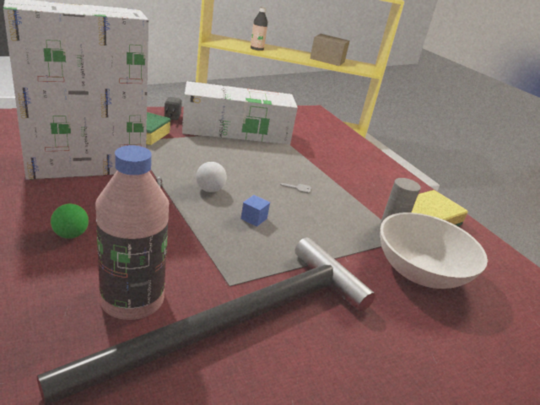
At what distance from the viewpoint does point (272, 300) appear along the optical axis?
1.559 ft

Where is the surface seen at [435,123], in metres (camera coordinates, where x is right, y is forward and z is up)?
(1.283, 3.573, 0.611)

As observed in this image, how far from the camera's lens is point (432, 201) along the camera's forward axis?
0.71m

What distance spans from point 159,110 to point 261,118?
222 mm

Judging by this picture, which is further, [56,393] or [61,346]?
[61,346]

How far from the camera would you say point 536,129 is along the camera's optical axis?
12.672ft

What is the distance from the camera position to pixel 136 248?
0.41 meters

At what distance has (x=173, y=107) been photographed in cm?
87.1

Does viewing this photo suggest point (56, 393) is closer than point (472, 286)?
Yes

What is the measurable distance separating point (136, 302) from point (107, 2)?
2877mm

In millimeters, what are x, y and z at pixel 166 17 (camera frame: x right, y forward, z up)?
(-701, 3131, 1256)

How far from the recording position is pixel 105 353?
0.38 meters

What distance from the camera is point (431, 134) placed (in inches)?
131.62

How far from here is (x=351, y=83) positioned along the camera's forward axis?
415.3 cm

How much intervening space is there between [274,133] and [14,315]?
1.784ft

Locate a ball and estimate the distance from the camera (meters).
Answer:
[211, 176], 0.650 meters

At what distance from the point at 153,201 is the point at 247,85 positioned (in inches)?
132.18

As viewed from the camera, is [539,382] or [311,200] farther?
[311,200]
